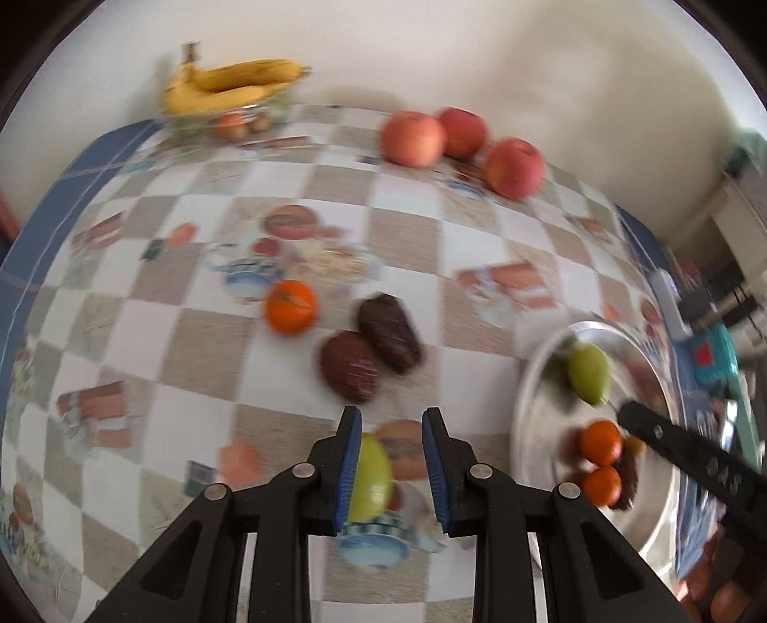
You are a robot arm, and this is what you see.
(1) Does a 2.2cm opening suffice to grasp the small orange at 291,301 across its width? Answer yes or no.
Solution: No
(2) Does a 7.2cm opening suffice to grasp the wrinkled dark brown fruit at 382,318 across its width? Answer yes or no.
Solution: Yes
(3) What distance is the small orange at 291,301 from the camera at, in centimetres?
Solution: 17.3cm
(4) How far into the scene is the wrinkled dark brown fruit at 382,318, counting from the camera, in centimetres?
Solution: 17.8cm
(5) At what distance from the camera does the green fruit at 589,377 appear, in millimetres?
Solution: 195mm
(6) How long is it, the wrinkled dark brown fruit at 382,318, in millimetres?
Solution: 51mm
